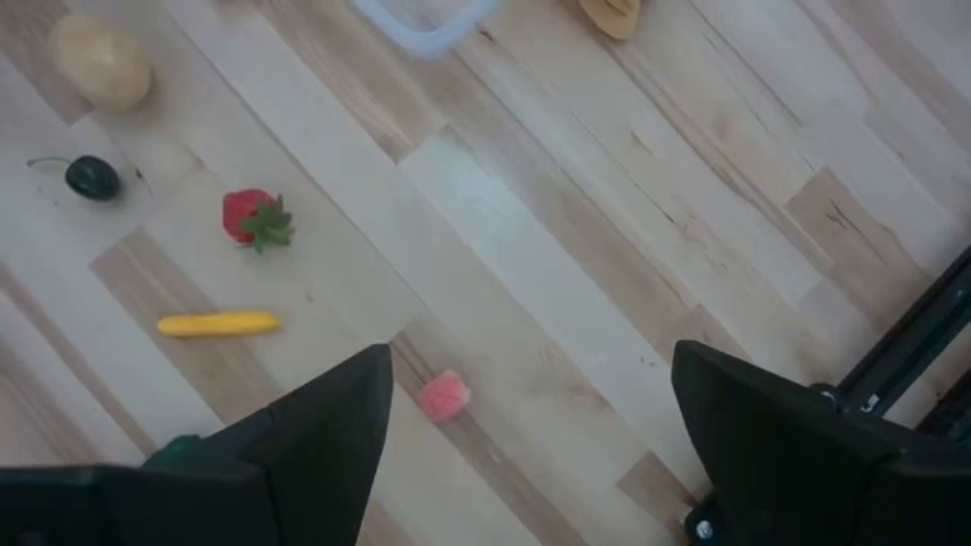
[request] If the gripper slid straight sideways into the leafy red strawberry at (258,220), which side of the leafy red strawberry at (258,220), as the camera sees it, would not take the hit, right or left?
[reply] left
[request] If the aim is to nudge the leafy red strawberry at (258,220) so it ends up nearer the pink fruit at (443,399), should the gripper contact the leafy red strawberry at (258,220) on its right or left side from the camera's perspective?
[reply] left
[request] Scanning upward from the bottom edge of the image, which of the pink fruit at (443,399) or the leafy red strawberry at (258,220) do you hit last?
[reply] the leafy red strawberry
